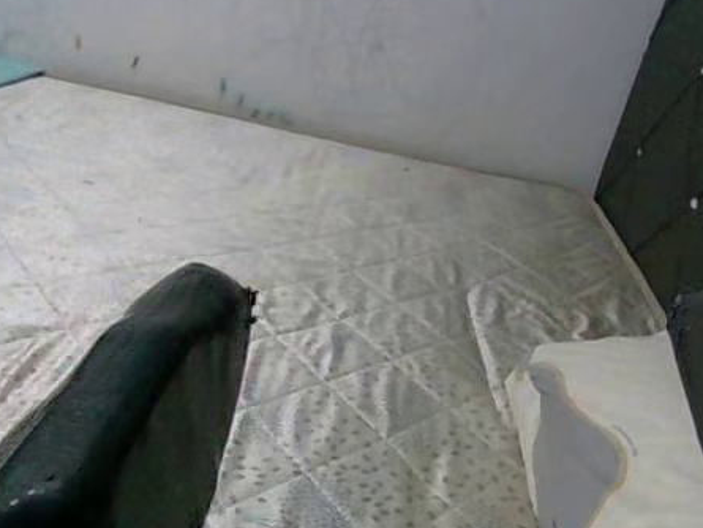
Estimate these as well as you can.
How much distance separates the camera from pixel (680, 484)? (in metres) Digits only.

0.440

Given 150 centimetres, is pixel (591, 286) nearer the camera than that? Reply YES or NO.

YES.

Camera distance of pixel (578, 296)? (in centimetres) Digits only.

95.5

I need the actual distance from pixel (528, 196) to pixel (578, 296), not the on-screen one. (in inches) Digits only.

14.3

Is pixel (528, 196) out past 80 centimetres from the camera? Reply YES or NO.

YES.

